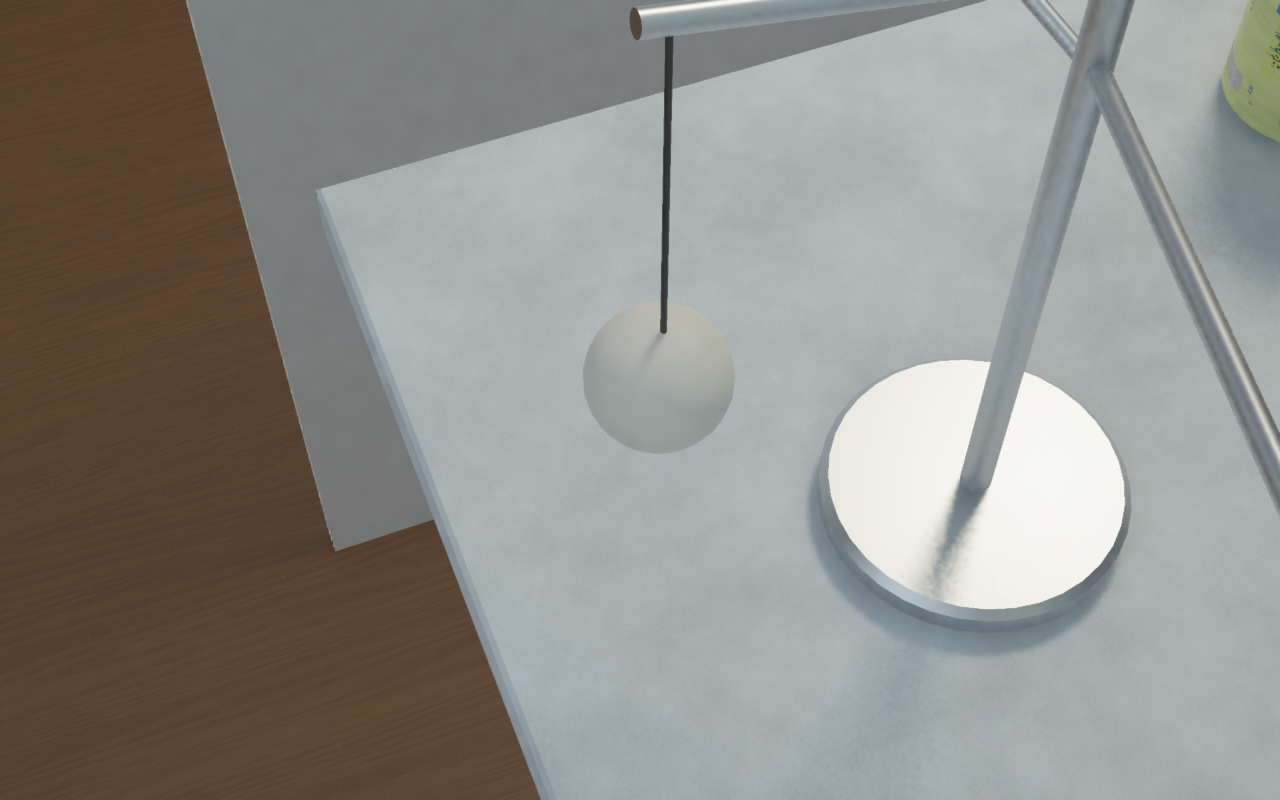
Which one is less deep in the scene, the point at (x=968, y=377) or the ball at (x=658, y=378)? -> the ball at (x=658, y=378)
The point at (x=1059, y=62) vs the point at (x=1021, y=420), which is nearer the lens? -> the point at (x=1021, y=420)
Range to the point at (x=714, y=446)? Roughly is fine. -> about 26 inches
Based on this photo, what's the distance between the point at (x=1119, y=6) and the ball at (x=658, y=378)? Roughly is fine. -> about 6 inches
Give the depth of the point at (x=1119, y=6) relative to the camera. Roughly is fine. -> about 18 inches
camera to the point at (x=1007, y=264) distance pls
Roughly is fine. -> about 28 inches
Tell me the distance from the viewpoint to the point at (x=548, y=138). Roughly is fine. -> about 29 inches
